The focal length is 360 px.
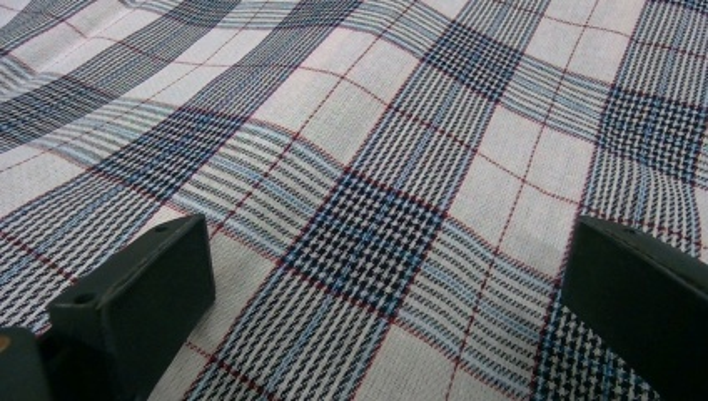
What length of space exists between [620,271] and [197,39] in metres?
0.204

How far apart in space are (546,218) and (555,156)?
3.1 cm

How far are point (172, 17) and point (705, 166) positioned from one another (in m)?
0.261

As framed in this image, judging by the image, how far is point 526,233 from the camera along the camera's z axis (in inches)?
4.73

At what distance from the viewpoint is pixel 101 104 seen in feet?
0.521

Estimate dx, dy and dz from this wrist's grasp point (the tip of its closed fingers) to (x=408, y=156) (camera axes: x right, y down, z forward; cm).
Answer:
(1.2, -2.3, 2.5)

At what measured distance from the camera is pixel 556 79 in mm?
167

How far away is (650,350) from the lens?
0.065 metres

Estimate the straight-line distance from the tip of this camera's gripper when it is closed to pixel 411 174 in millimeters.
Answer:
29

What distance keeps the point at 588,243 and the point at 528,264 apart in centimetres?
3.8

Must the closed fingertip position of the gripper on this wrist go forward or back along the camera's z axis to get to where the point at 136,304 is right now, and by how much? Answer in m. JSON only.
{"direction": "back", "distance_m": 0.052}

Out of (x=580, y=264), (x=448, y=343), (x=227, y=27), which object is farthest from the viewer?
(x=227, y=27)

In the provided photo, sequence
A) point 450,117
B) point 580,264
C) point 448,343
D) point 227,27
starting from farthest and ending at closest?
point 227,27, point 450,117, point 448,343, point 580,264

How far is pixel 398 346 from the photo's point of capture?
99 mm

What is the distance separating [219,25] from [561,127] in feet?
0.587

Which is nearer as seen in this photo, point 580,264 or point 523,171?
point 580,264

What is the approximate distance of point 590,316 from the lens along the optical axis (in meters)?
0.078

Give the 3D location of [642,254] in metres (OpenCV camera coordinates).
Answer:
(0.053, 0.010, 0.066)

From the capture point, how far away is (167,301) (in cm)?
6.9

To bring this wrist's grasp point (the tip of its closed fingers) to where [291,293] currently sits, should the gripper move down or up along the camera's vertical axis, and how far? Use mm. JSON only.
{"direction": "down", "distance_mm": 21}

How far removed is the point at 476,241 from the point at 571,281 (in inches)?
1.49

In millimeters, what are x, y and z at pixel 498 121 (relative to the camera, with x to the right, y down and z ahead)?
(60, -33, 150)

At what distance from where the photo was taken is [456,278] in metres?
0.111

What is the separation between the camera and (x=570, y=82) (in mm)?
167

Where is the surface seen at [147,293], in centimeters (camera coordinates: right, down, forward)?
(-3.6, 1.6, 6.3)

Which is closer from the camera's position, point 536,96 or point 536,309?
point 536,309

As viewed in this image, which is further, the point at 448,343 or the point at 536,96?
the point at 536,96
